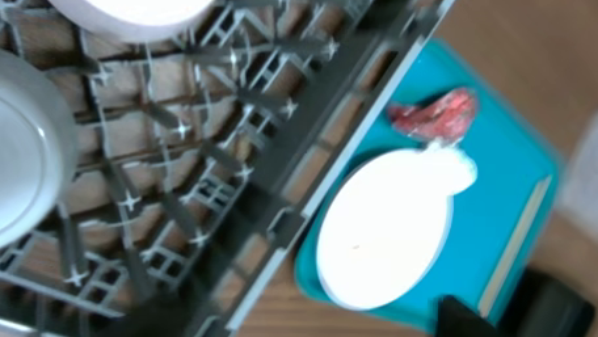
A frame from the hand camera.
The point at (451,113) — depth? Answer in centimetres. The point at (451,113) lies at roughly 47.5 centimetres from the camera.
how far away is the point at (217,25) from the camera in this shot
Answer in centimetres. In camera coordinates, the point at (217,25) has a depth of 32.8 centimetres.
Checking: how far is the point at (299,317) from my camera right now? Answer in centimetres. Along the camera's viewing axis, the point at (299,317) is 47.2 centimetres out.
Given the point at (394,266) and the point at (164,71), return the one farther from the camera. Comparing the point at (164,71) and the point at (394,266), the more distant object is the point at (394,266).
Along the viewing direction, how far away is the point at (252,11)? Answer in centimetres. Along the camera's viewing axis, the point at (252,11) is 34.6 centimetres out.
